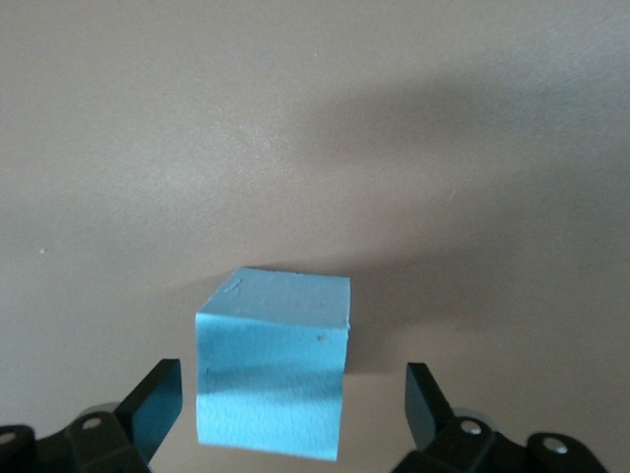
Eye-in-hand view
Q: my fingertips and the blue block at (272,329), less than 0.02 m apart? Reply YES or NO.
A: NO.
